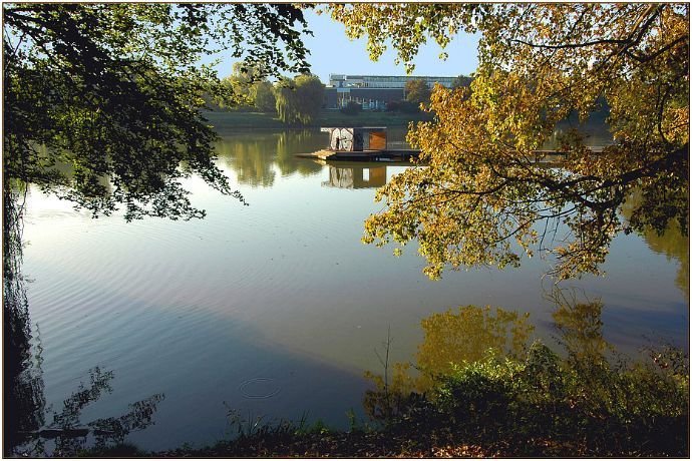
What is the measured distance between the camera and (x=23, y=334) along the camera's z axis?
823 cm

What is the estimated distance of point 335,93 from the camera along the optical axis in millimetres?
63969

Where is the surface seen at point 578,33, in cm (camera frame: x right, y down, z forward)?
(291, -247, 664)

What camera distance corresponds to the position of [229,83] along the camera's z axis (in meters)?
7.93

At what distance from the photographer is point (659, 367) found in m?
7.14

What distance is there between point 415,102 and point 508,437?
58.2 metres

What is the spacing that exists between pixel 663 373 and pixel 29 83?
864cm

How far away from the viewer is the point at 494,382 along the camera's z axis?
628cm

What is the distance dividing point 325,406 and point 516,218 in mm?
3904

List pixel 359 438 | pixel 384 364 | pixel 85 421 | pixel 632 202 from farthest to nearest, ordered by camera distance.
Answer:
pixel 632 202 > pixel 384 364 > pixel 85 421 > pixel 359 438

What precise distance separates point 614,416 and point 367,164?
27.9 metres

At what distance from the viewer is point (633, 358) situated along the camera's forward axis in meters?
7.64

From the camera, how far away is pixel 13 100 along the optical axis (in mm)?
6035

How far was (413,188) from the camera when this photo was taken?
24.0ft

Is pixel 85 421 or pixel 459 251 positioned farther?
pixel 459 251

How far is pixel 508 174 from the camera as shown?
7102 mm

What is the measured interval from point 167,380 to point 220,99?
396cm

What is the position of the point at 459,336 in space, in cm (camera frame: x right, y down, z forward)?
(184, 171, 853)

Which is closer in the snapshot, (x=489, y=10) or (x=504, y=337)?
(x=489, y=10)

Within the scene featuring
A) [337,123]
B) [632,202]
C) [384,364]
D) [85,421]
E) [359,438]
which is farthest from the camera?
[337,123]

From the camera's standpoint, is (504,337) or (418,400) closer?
(418,400)

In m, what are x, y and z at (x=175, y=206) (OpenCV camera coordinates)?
(-2.40, -0.33, 7.43)

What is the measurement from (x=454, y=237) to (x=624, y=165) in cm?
227
